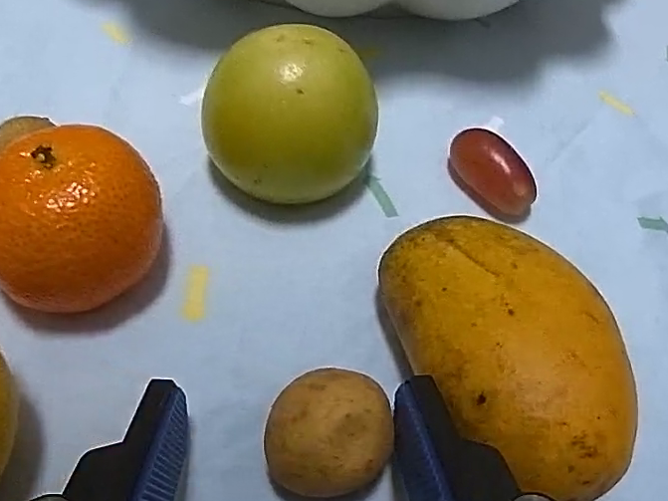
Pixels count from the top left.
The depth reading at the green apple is 146 mm.
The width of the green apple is 46 mm.
